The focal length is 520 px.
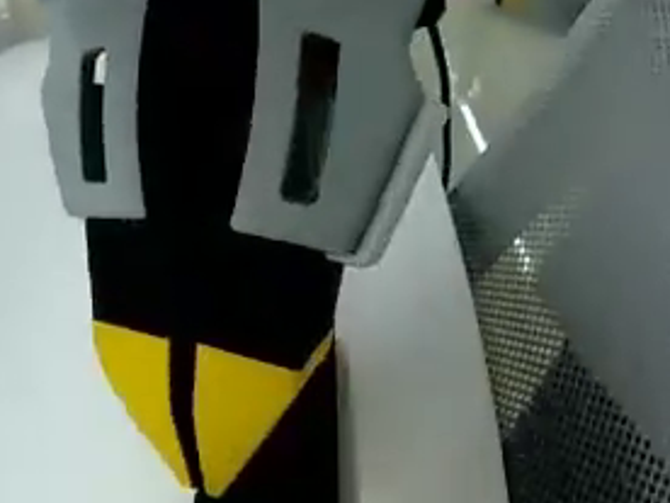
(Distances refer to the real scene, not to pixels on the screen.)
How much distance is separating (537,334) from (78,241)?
0.20 m

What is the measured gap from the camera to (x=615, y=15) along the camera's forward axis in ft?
0.65

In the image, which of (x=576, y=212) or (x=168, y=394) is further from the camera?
(x=576, y=212)

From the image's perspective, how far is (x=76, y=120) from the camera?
88mm

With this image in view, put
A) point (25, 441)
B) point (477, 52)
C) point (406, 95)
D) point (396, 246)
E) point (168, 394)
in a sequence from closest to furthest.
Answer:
point (406, 95)
point (168, 394)
point (25, 441)
point (396, 246)
point (477, 52)

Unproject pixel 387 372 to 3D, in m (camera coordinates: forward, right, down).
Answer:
(0.168, 0.018, 0.040)

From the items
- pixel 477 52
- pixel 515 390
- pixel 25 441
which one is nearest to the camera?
pixel 25 441

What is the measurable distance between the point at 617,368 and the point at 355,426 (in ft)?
0.34

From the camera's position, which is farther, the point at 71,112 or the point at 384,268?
the point at 384,268

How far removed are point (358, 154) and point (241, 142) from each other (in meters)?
0.02

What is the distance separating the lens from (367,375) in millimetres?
167

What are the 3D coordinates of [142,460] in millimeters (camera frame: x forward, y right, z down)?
(133, -55, 61)

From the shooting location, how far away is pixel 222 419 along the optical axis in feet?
0.32

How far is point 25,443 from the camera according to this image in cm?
12.9

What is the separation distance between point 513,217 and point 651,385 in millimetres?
106

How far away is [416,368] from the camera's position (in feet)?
0.56

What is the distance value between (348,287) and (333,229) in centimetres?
11.9

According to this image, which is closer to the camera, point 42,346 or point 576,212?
point 42,346

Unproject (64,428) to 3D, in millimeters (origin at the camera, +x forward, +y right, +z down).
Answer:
(136, -83, 55)

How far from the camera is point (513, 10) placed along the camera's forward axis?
11.921 ft

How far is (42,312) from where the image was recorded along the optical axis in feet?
0.56

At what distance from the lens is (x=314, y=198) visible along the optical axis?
0.271ft

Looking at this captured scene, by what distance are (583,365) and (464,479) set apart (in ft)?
0.25
